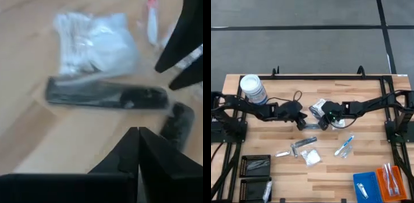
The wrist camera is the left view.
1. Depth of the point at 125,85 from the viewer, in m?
about 0.201 m
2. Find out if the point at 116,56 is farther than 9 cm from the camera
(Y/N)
Y
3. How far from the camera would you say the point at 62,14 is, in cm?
about 21.6 cm
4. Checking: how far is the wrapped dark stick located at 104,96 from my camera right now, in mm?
about 190 mm
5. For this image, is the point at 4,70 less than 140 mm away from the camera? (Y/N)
N
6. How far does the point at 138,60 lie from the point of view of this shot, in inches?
about 8.7 in
